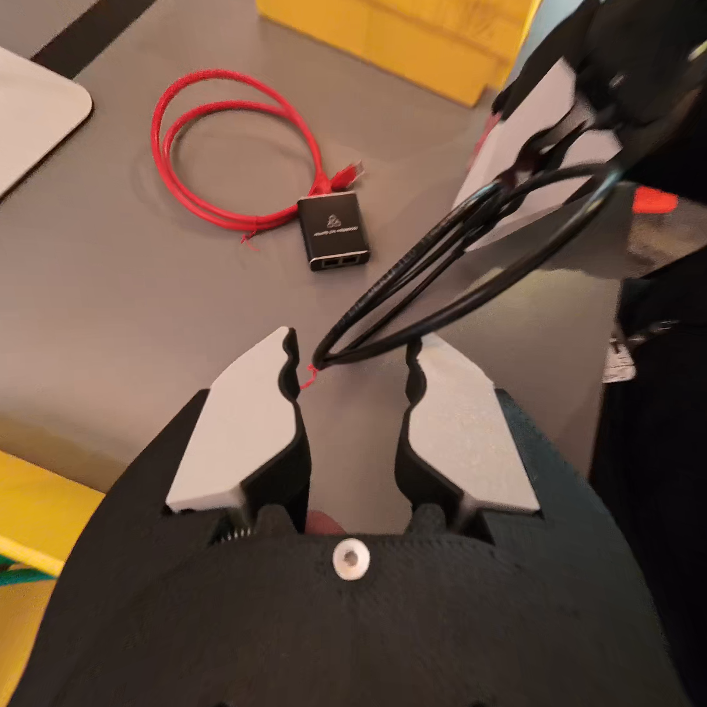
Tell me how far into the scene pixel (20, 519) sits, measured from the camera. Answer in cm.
12.8 centimetres.
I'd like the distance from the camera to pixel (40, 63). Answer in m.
Roughly 0.289 metres from the viewpoint.
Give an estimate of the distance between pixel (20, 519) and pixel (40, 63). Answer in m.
Somewhere around 0.421 metres.
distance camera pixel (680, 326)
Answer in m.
I'd estimate 0.242 metres.
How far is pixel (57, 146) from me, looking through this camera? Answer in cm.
26.7 centimetres from the camera.
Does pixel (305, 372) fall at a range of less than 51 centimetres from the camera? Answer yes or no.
yes
